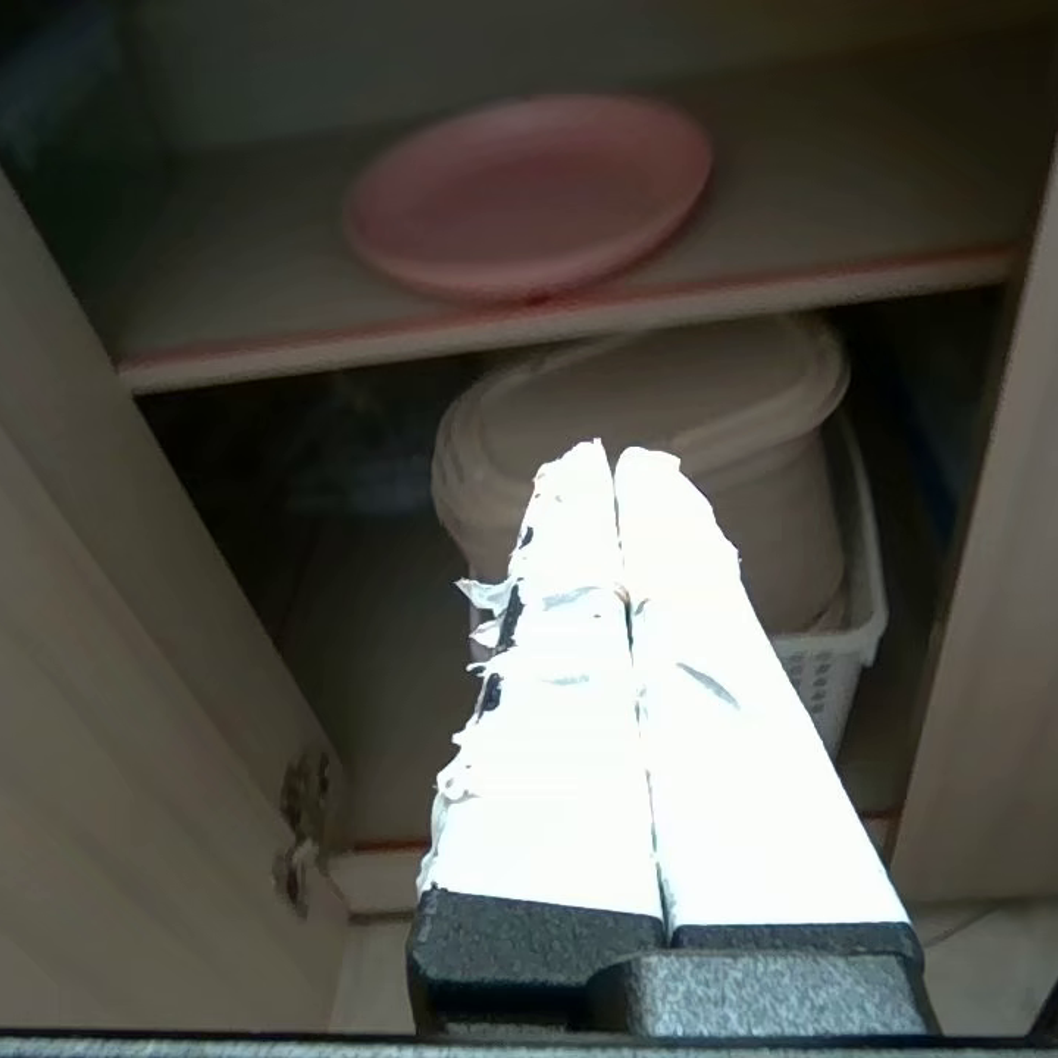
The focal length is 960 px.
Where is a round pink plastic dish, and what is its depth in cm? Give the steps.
Location: (526, 196)
Edges: (352, 246), (710, 148)
Size in the image = sqrt((710 - 352)^2 + (246 - 148)^2) = 371 px
Real size: about 19.3 cm
Distance = focal length * real size / size in the image = 960 * 19.3 / 371 = 49.9 cm
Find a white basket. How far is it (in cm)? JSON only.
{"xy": [828, 659], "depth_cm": 57.6}
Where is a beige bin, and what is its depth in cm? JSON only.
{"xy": [723, 391], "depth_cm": 53.5}
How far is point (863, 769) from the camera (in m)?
0.690
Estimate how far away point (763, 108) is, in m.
0.572
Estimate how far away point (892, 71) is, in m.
0.575
